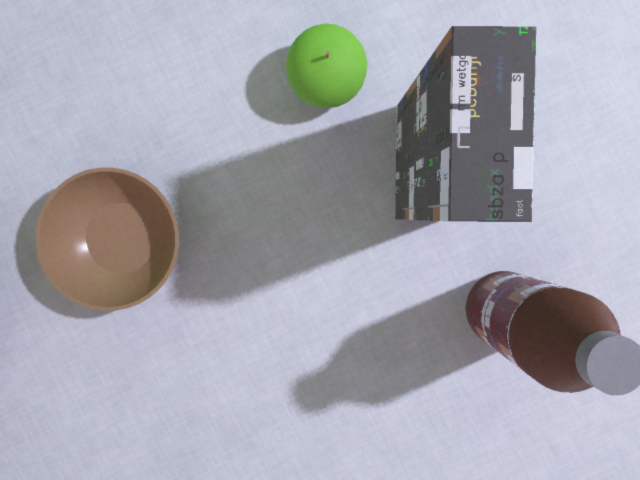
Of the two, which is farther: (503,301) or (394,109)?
(394,109)

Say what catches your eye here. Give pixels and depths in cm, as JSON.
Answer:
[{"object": "bowl", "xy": [107, 239], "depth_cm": 46.9}]

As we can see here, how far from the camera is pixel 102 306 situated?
17.38 inches

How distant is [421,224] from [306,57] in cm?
15.8

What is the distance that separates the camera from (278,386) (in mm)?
478

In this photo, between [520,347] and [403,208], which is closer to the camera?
[520,347]

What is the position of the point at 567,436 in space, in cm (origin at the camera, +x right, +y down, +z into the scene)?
(20.2, 16.0, 47.9)

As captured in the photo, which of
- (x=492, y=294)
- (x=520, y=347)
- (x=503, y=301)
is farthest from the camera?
(x=492, y=294)

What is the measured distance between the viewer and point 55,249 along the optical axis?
0.452 m

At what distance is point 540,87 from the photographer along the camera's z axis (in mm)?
468

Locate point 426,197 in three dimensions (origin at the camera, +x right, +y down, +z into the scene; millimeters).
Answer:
(60, -24, 332)

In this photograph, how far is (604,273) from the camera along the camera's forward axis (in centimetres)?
47.4

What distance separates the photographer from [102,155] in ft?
1.543

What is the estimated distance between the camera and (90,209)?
46.5 cm

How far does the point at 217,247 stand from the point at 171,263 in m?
0.046

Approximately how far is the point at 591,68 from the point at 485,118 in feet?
0.828

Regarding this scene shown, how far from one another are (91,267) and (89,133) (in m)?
0.107

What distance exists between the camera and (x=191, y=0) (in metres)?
0.465
